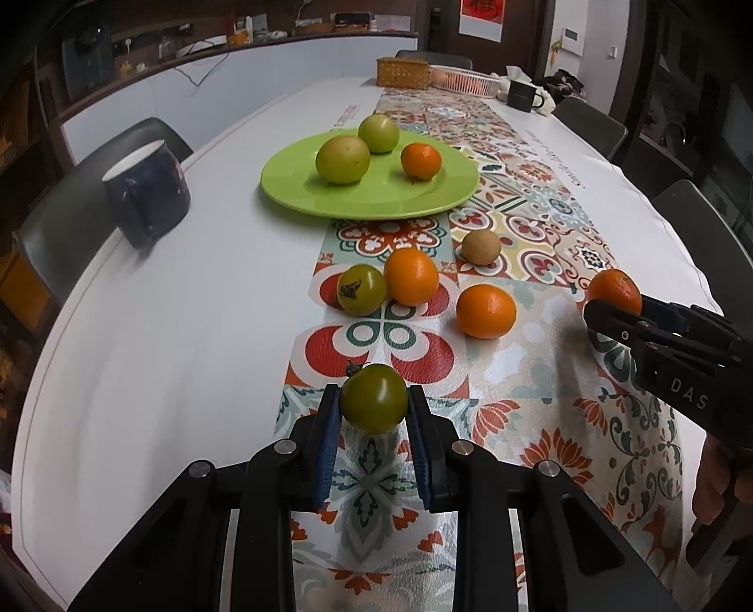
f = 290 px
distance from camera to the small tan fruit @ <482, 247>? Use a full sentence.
The camera is separated from the small tan fruit @ <482, 247> by 18.6 cm.
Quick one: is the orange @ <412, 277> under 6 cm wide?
Yes.
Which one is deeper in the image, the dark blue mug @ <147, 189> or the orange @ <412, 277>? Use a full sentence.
Looking at the orange @ <412, 277> and the dark blue mug @ <147, 189>, the one further back is the dark blue mug.
